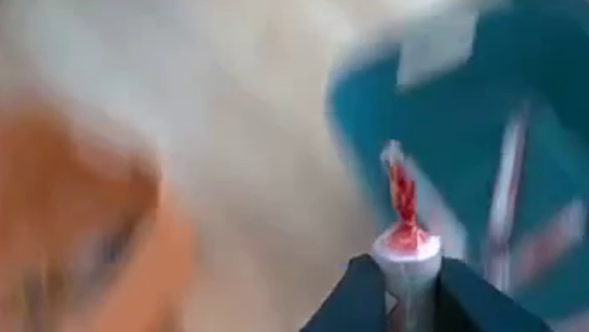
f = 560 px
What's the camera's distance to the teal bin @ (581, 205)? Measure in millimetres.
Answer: 295 millimetres
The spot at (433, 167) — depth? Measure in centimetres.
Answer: 32.6 centimetres
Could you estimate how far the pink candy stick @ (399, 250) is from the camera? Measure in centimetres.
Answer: 9.5 centimetres
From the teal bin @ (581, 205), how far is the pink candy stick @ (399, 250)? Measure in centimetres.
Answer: 24.6 centimetres
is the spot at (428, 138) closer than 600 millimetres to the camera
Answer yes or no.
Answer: yes
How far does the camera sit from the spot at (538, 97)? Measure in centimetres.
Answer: 33.0 centimetres
